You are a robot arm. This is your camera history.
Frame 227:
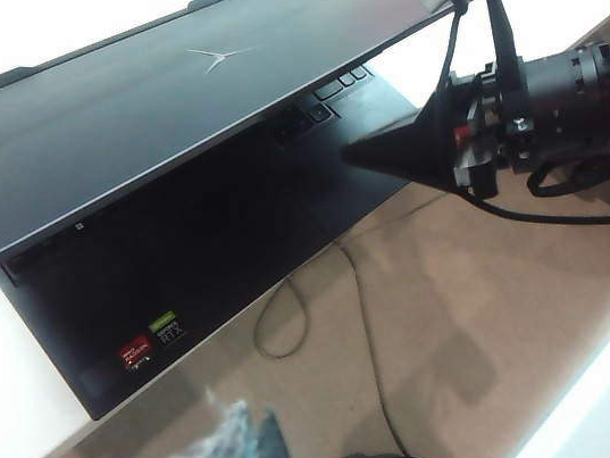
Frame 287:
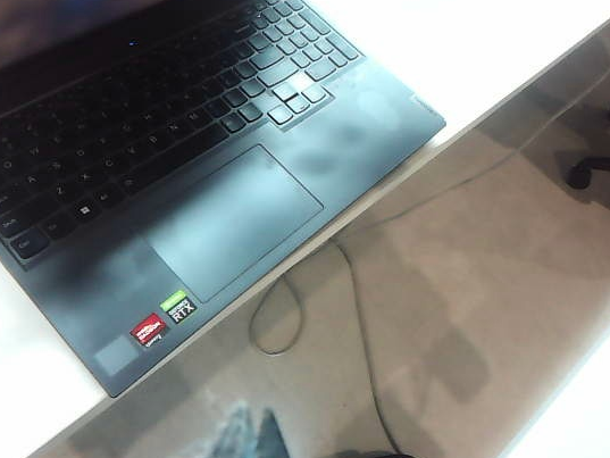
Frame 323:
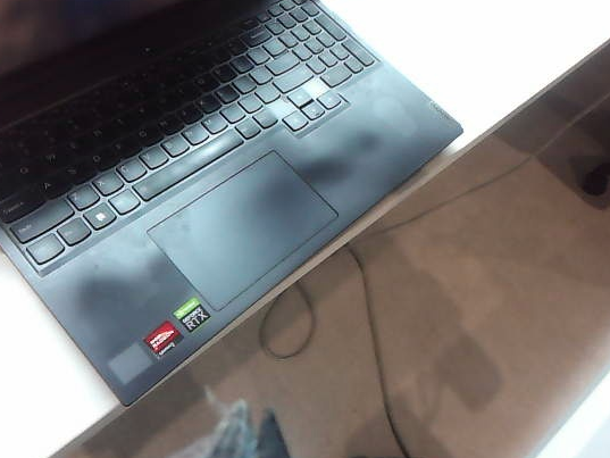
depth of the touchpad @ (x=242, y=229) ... 36.9 cm
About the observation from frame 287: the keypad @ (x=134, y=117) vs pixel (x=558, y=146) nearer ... The keypad @ (x=134, y=117)
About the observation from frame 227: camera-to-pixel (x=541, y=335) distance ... 132.2 cm
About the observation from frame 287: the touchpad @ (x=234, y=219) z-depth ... 37.3 cm
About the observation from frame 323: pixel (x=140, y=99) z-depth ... 40.3 cm
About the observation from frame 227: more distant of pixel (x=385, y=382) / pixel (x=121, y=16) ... Pixel (x=385, y=382)
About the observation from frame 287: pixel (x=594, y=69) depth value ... 194.4 cm
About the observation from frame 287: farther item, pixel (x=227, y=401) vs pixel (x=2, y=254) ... Pixel (x=227, y=401)
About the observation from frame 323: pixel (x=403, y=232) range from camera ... 138.8 cm
